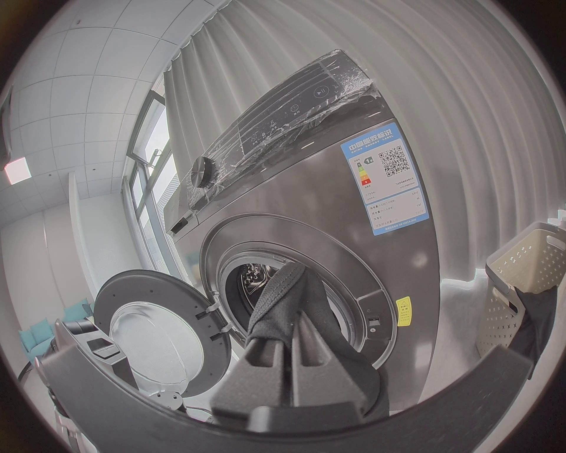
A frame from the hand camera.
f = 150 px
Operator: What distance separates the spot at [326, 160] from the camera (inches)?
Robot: 6.3in.
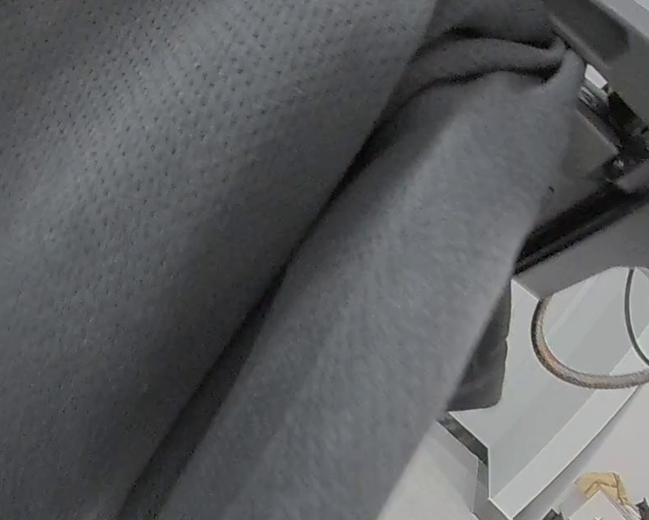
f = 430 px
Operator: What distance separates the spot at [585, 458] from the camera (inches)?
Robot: 59.9in.
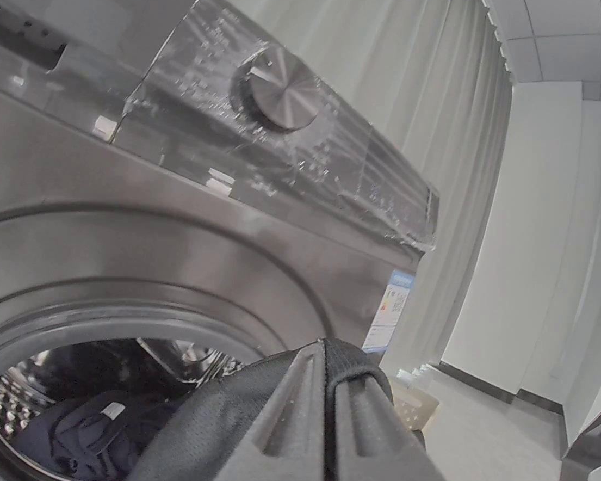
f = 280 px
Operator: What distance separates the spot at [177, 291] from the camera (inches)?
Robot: 7.6in.
